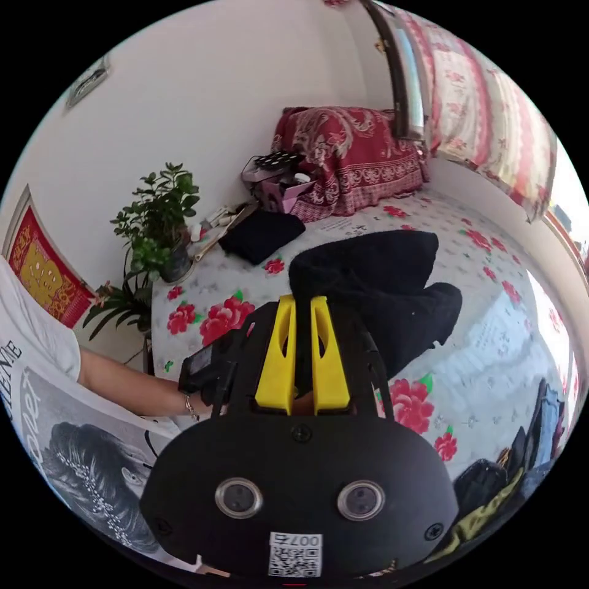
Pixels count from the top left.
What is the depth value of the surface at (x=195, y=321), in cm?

about 54.0 centimeters

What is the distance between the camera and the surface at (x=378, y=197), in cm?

about 85.4 centimeters

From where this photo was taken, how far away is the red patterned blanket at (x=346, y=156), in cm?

about 64.5 centimeters

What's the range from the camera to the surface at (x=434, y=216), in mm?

about 764 millimeters

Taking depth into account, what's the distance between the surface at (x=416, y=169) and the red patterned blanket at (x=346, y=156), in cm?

about 70.7 centimeters

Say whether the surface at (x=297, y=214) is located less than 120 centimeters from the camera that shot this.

yep

